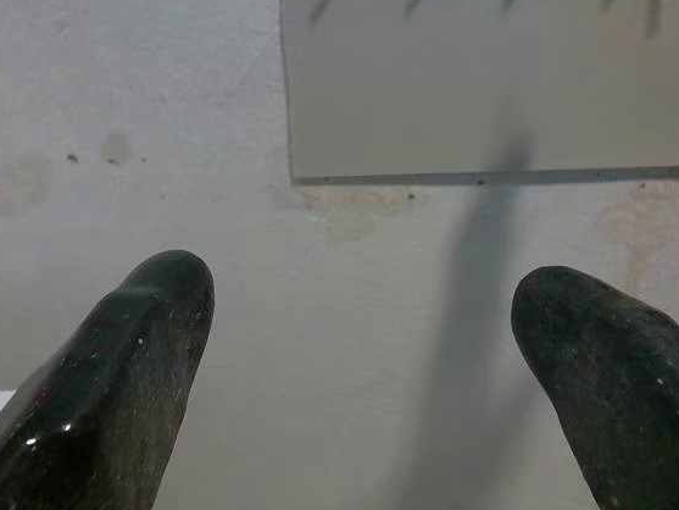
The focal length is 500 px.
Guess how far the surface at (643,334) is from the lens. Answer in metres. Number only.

0.071

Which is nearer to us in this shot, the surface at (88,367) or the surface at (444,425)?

surface at (88,367)

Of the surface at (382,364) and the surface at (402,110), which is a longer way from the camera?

surface at (382,364)

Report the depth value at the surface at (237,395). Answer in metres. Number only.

0.473

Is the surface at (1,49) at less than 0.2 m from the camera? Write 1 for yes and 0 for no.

0

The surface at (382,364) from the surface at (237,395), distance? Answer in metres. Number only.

0.142

